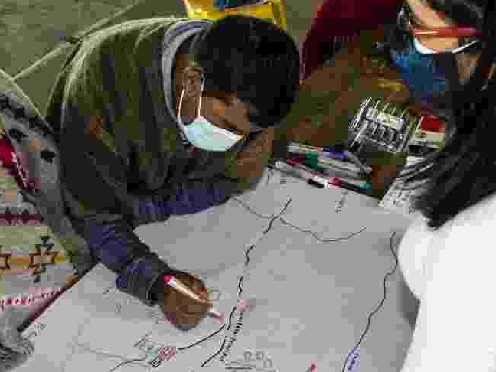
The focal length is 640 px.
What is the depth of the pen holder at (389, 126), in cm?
186.1
